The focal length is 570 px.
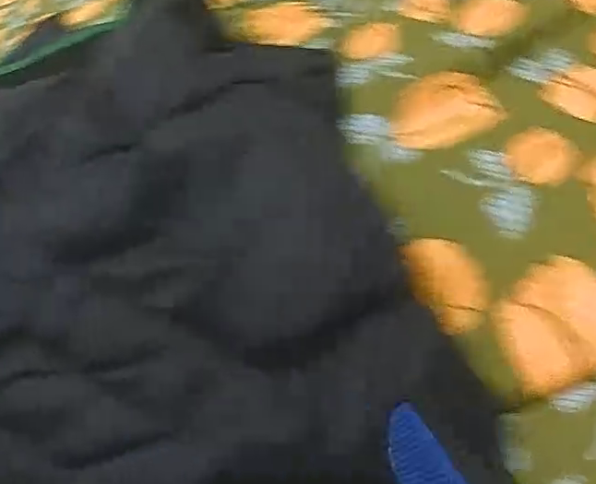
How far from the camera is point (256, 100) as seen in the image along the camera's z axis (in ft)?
0.650

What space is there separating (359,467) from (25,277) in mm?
126

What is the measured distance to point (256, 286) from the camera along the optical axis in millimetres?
175

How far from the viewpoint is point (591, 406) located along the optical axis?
6.42 inches

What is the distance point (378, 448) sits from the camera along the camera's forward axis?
0.490 feet

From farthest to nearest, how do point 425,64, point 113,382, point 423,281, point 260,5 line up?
point 260,5 > point 425,64 > point 423,281 > point 113,382

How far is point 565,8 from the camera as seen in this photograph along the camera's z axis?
0.877 feet

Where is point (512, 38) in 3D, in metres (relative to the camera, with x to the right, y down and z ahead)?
(0.116, -0.103, 0.268)

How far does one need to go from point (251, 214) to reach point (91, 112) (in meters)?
0.081

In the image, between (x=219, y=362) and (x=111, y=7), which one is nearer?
(x=219, y=362)

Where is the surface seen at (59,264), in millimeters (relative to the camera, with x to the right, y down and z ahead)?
(-80, 8, 179)

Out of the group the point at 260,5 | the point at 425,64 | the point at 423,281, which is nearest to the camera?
the point at 423,281

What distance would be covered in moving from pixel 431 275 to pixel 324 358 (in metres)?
0.065

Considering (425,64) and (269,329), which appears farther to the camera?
(425,64)

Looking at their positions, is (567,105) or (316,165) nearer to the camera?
(316,165)

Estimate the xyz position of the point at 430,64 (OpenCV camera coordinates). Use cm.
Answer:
(7.1, -8.9, 27.8)

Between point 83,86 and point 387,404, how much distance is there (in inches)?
6.69

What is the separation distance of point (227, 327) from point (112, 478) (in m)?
0.059

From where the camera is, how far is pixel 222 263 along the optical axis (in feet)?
0.576

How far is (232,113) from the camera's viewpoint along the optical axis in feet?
0.638

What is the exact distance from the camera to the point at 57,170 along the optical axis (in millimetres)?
193

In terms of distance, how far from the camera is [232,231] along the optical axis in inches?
7.01

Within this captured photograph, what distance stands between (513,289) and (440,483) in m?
0.119
